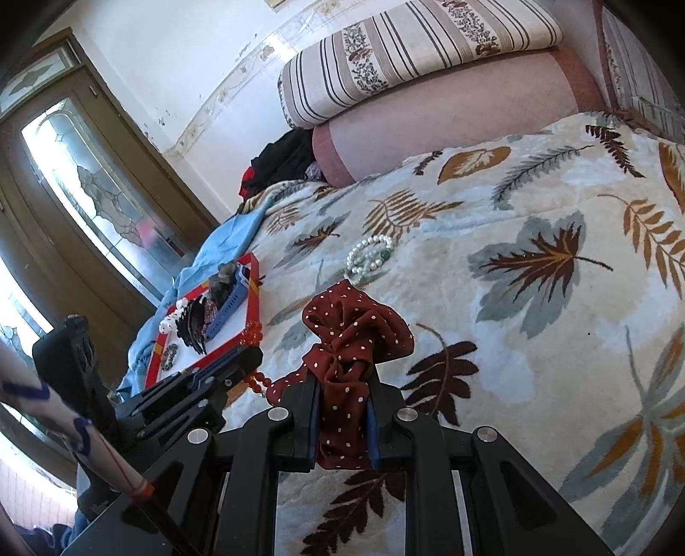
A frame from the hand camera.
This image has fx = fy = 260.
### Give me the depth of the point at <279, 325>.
345mm

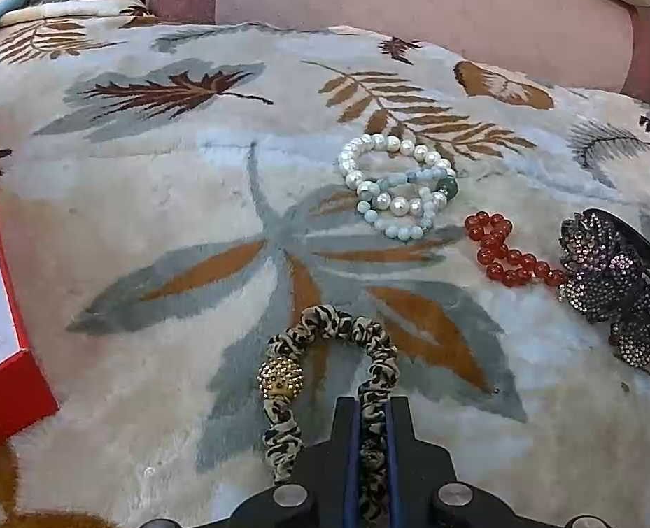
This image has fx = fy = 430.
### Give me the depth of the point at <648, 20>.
502mm

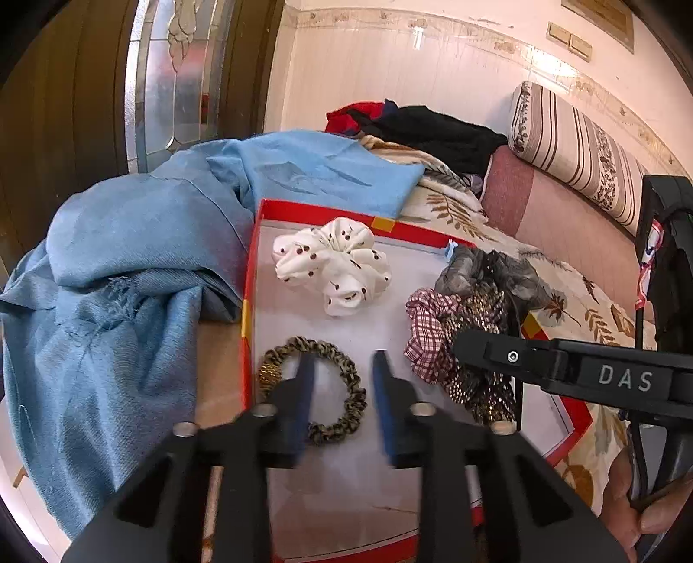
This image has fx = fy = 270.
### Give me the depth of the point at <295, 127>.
959mm

